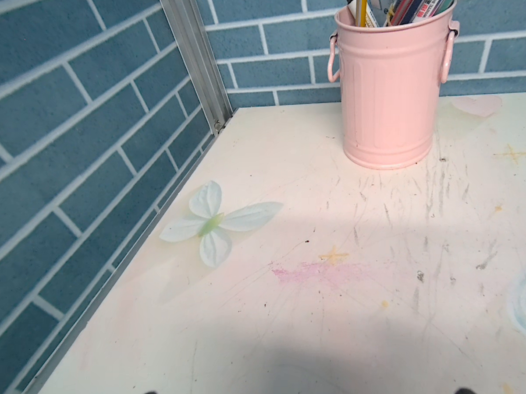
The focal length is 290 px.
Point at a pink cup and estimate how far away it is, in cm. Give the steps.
Pixel: (396, 61)
Edge pixels: (392, 27), (398, 168)
Size in pixels = sqrt((398 - 392)**2 + (168 - 27)**2) = 141 px
Real size ~ 11.3 cm
Depth = focal length * real size / size in pixels = 290 * 11.3 / 141 = 23.2 cm
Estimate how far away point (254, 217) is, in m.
0.275
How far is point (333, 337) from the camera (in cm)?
19.1
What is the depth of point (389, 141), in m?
0.272
